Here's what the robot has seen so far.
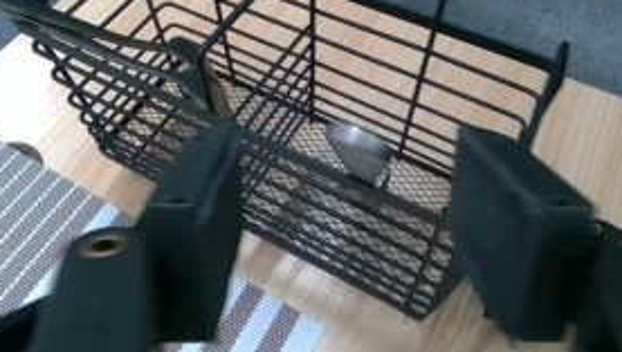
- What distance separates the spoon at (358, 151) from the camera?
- Approximately 11.6 inches.
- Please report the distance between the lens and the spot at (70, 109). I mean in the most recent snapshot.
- Approximately 13.0 inches.
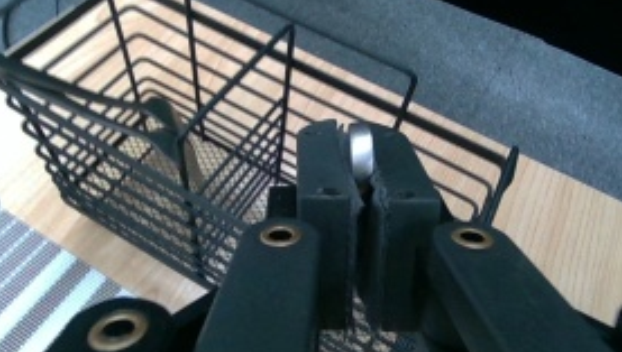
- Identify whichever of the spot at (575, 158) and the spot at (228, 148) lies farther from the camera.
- The spot at (575, 158).
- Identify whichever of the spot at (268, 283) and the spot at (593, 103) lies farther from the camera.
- The spot at (593, 103).
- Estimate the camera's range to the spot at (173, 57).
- Approximately 15.0 inches.
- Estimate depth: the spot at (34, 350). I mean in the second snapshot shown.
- Approximately 10.1 inches.
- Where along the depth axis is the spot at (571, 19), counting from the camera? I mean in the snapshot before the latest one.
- Approximately 48.0 inches.
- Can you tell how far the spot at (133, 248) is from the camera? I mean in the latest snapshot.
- Approximately 11.5 inches.
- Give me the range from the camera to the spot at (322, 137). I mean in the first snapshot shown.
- Approximately 12.1 inches.
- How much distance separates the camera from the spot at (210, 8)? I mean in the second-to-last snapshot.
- Approximately 14.6 inches.
